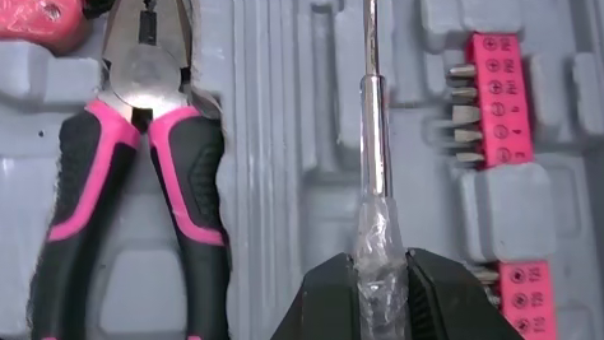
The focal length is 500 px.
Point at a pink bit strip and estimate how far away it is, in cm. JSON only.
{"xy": [116, 130], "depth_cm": 15.1}
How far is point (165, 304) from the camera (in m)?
0.153
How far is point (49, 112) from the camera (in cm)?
15.9
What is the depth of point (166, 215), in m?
0.157
